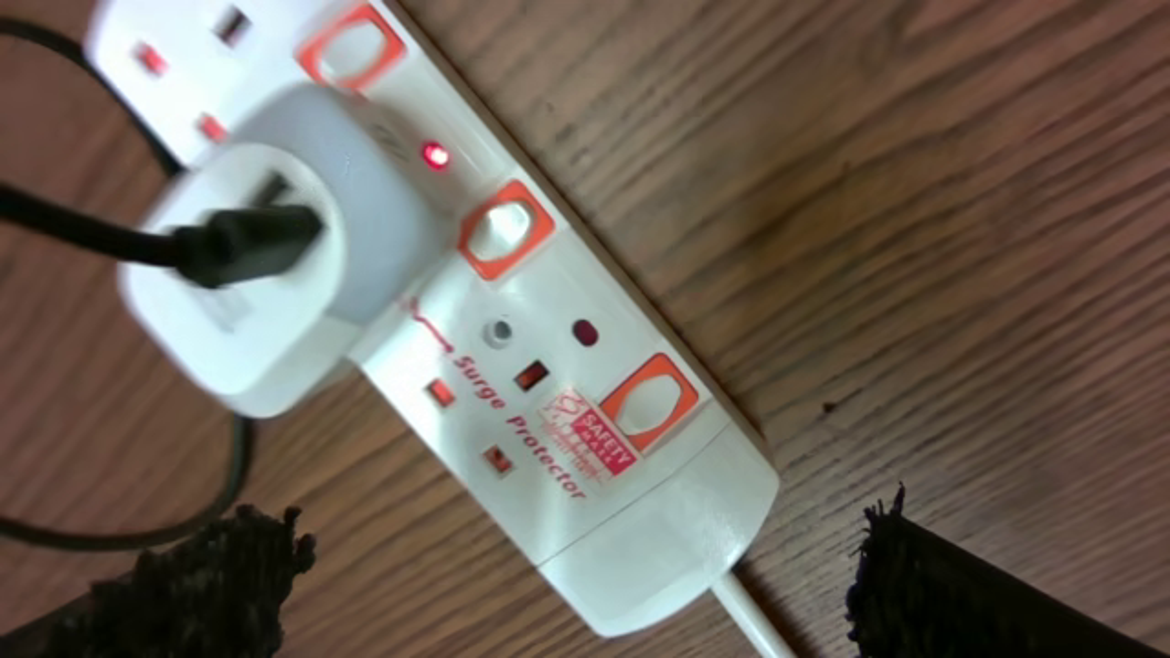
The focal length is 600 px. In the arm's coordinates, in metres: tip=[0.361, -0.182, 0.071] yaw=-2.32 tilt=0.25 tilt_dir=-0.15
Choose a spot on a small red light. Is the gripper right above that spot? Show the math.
Small red light: pixel (436, 156)
Where the gripper would land: (611, 422)
Offset right in the picture ≈ -0.042 m
Offset up in the picture ≈ 0.063 m
Picture right, in the arm's axes = (cos(yaw), sin(yaw)) = (cos(-2.32), sin(-2.32)) = (-0.681, -0.732)
Picture up, in the arm's axes = (-sin(yaw), cos(yaw)) = (0.732, -0.681)
Move = offset right · picture right + offset up · picture up = -0.042 · (-0.681, -0.732) + 0.063 · (0.732, -0.681) = (0.075, -0.012) m
New position = tip + move = (0.361, -0.182) + (0.075, -0.012) = (0.436, -0.194) m
Distance to move = √(0.075² + (-0.012)²) = 0.076 m
Lined up (within 0.02 m)? 0.076 ≥ 0.02, so no
